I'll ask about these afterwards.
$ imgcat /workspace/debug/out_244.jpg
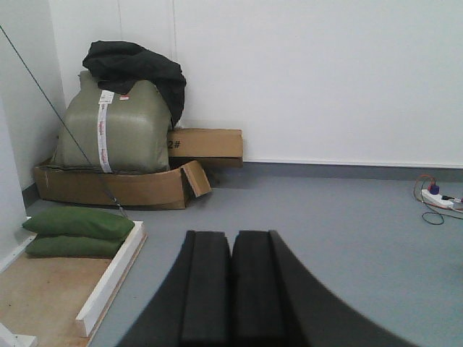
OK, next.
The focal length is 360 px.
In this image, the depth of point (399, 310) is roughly 131 centimetres.
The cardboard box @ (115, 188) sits 196 centimetres from the camera.
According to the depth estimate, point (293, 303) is 9 centimetres from the camera.
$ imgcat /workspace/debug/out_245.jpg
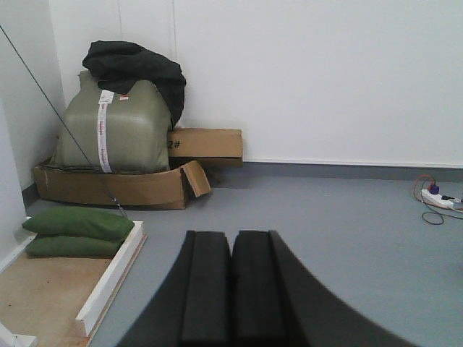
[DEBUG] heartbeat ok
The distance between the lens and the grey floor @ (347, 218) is 195 centimetres.
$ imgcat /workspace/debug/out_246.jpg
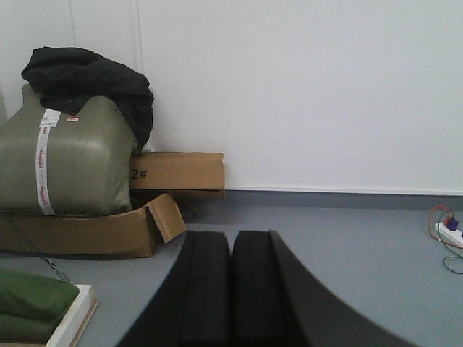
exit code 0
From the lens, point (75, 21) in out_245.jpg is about 224 centimetres away.
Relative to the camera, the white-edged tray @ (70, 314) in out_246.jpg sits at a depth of 119 centimetres.
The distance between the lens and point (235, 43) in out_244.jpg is 222 centimetres.
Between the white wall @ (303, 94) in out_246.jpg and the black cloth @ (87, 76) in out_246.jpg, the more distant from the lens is the white wall.
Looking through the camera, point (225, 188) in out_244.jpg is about 230 centimetres away.
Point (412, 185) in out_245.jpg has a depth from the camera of 235 centimetres.
